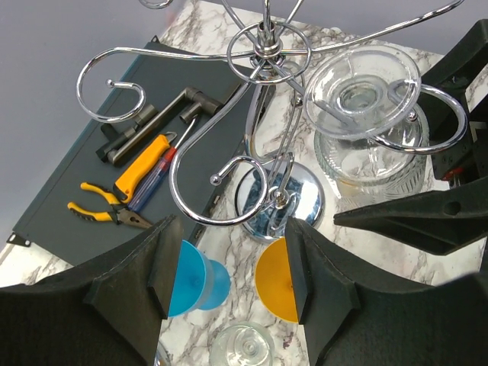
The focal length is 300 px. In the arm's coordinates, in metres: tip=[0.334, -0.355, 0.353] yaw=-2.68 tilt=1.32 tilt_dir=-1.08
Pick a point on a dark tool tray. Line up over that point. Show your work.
Dark tool tray: pixel (72, 238)
Going straight down, the gripper lands at: (262, 277)
Gap right in the picture ≈ -0.311 m
Gap up in the picture ≈ 0.082 m
Picture right, in the arm's axes = (cos(yaw), sin(yaw)) = (cos(-2.68), sin(-2.68)) = (-0.895, -0.445)
Picture up, in the arm's axes = (-sin(yaw), cos(yaw)) = (0.445, -0.895)
Move = gap right · picture right + gap up · picture up = -0.311 · (-0.895, -0.445) + 0.082 · (0.445, -0.895) = (0.315, 0.065) m
Goal = tip + move = (0.334, -0.355) + (0.315, 0.065) = (0.649, -0.290) m
Distance to move = √(0.315² + 0.065²) = 0.322 m
Lined up before the move (within 0.02 m)? 0.322 ≥ 0.02, so no
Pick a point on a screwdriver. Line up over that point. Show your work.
Screwdriver: pixel (153, 179)
Going straight down, the gripper lands at: (262, 277)
Gap right in the picture ≈ -0.177 m
Gap up in the picture ≈ 0.168 m
Picture right, in the arm's axes = (cos(yaw), sin(yaw)) = (cos(-2.68), sin(-2.68)) = (-0.895, -0.445)
Picture up, in the arm's axes = (-sin(yaw), cos(yaw)) = (0.445, -0.895)
Move = gap right · picture right + gap up · picture up = -0.177 · (-0.895, -0.445) + 0.168 · (0.445, -0.895) = (0.233, -0.072) m
Goal = tip + move = (0.334, -0.355) + (0.233, -0.072) = (0.567, -0.427) m
Distance to move = √(0.233² + (-0.072)²) = 0.244 m
Lined up before the move (within 0.02 m)? 0.244 ≥ 0.02, so no
